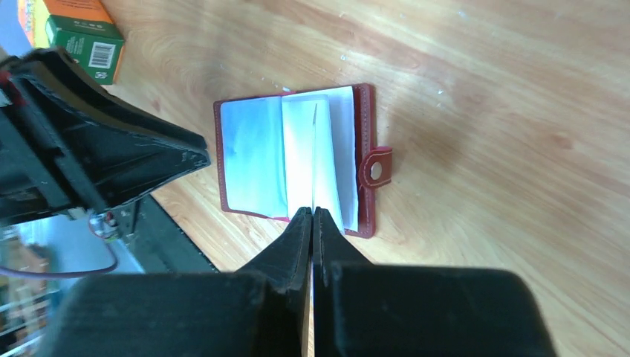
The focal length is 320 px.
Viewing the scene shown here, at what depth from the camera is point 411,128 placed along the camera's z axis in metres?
0.193

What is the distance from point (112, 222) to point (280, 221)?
32.4 cm

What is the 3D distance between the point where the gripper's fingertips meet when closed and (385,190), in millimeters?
82

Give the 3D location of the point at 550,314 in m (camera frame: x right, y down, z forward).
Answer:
(0.126, 0.072, 0.165)

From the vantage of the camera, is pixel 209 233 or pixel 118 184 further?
pixel 209 233

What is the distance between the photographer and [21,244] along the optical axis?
713mm

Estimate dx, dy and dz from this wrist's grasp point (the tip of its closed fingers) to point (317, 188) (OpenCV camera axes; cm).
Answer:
(1.0, -1.0, 8.0)

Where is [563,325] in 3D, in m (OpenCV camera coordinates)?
(0.130, 0.077, 0.163)

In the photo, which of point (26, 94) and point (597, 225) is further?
point (26, 94)

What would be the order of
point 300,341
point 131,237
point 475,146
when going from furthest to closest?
point 131,237, point 475,146, point 300,341

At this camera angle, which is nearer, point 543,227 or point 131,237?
point 543,227

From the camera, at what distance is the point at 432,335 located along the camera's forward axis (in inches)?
1.18

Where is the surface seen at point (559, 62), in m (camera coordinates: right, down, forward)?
(0.115, -0.053, 0.146)

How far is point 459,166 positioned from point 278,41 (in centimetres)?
15.9

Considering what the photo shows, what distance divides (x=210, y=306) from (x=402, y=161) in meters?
0.182

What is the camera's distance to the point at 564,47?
144 millimetres

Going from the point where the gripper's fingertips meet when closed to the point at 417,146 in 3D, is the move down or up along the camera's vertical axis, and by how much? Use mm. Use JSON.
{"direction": "up", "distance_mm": 36}

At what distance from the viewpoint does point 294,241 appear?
0.099 m

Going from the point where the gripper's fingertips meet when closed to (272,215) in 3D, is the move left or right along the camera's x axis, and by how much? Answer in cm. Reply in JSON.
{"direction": "left", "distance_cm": 2.8}

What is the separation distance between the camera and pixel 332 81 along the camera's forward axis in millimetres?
220

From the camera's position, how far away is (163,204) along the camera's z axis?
1.288 feet

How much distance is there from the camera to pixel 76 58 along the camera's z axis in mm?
363

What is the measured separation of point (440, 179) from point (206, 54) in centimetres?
23.4

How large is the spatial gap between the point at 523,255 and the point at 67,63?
30.5cm

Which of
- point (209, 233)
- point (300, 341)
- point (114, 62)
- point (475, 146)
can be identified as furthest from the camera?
point (114, 62)

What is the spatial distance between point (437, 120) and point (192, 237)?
295 millimetres

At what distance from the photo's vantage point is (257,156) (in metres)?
0.266
